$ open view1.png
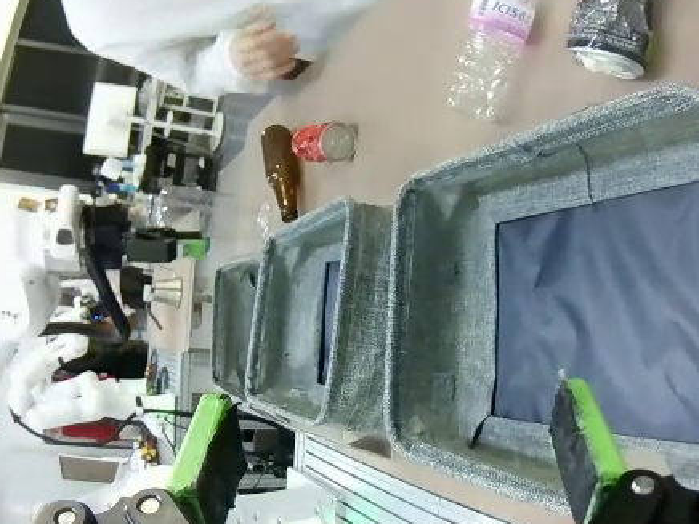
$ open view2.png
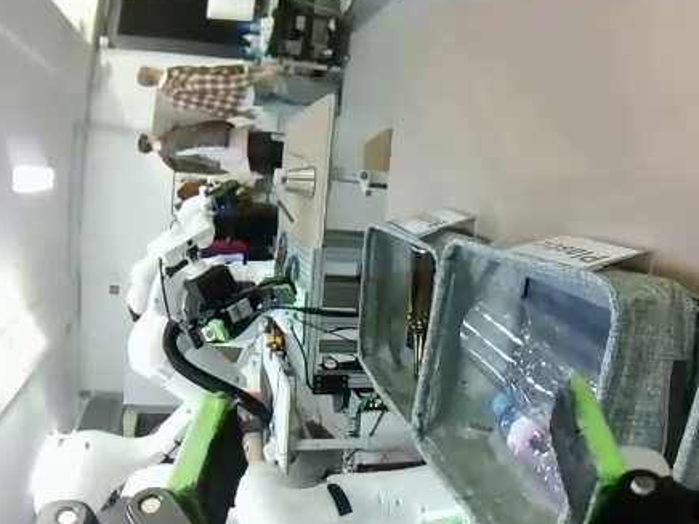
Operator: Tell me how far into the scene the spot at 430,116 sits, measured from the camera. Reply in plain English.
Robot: 33.4in from the camera.
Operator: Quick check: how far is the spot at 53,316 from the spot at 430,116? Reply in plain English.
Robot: approx 182.9in
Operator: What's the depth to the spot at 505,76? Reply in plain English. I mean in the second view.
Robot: Close to 24.9in.
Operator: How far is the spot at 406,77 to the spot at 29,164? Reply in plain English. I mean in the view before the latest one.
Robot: I'd say 218.5in.
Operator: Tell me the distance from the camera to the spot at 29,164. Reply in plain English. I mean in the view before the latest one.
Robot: I'd say 200.8in.
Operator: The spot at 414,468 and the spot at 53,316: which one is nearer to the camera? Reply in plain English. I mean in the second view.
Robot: The spot at 414,468 sits closer.
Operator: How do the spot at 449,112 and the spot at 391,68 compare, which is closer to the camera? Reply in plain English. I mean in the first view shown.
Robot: It looks like the spot at 449,112 is nearer.
